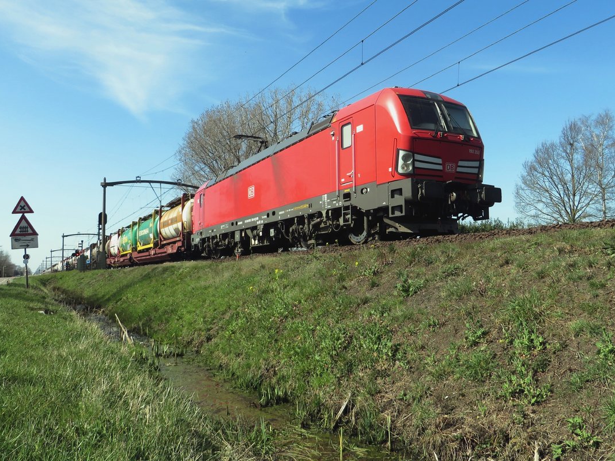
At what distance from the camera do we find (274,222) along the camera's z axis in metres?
14.9

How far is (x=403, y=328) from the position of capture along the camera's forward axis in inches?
236

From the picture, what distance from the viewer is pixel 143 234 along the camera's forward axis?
103ft

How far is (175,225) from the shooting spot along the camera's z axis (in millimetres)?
25504

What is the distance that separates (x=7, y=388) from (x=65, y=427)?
108 cm

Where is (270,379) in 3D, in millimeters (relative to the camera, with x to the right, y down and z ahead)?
(-558, 2248, 7032)

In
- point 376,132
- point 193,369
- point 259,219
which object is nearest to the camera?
point 193,369

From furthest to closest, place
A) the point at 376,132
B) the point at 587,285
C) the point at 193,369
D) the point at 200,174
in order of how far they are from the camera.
the point at 200,174 > the point at 376,132 > the point at 193,369 > the point at 587,285

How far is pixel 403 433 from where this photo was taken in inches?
190

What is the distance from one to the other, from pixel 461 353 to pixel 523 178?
28021mm

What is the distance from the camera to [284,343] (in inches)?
296

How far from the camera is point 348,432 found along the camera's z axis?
5.32 m

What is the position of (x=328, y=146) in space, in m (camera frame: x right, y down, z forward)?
(0.53, -2.13, 11.83)

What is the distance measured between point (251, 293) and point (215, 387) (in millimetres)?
3150

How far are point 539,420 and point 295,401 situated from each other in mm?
3219

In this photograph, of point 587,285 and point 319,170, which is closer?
point 587,285

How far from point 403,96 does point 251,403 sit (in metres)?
7.05

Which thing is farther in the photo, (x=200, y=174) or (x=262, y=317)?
(x=200, y=174)

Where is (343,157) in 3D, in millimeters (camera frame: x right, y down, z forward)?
(871, -1767, 11187)

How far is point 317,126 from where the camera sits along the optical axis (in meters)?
12.4

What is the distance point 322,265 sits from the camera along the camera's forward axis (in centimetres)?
932

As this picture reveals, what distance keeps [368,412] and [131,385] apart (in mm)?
2653

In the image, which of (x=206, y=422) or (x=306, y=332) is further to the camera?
(x=306, y=332)
